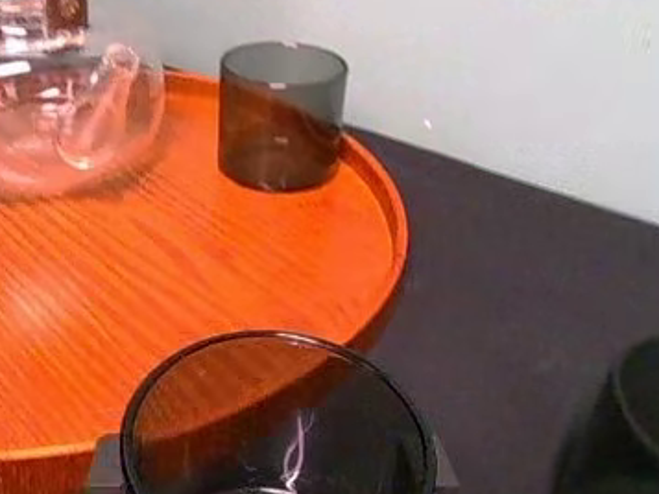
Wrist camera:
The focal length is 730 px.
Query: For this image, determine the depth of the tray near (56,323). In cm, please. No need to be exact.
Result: 27
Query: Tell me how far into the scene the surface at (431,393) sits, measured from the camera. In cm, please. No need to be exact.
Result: 27
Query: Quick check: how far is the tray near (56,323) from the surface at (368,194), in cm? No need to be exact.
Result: 18
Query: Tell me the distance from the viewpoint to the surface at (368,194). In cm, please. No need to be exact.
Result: 38
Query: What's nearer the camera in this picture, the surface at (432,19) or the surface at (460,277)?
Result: surface at (460,277)
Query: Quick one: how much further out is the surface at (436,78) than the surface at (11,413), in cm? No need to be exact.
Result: 21
